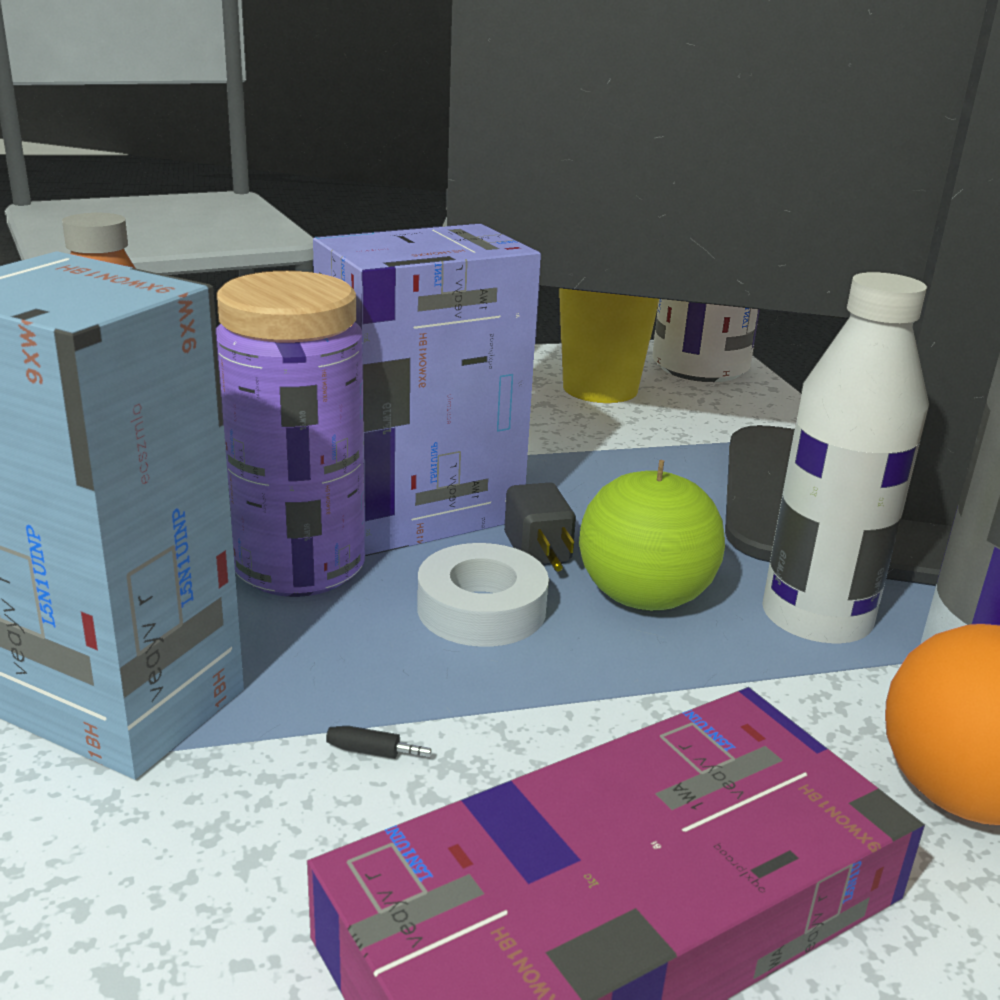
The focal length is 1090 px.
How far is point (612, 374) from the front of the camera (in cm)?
75.6

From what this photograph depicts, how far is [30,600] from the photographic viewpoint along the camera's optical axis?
39.4cm

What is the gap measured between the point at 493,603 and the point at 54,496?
0.665ft

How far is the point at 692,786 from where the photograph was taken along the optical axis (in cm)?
37.1

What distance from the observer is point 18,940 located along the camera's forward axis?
1.133ft

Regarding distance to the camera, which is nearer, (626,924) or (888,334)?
(626,924)

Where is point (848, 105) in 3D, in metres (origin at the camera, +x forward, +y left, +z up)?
(0.544, -0.174, 0.197)

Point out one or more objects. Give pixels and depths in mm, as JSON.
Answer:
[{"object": "box", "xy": [440, 374], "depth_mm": 538}]

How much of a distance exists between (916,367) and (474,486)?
8.99 inches

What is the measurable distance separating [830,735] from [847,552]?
0.279ft

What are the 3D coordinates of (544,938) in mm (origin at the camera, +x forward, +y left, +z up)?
(312, -13, -126)

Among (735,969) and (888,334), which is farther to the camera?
(888,334)

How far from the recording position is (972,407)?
57.2 cm

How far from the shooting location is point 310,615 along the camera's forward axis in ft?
1.685

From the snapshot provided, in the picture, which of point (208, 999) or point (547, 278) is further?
point (547, 278)

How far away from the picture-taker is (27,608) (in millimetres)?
397

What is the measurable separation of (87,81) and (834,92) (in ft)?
5.353

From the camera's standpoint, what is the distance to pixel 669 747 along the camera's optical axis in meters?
0.388
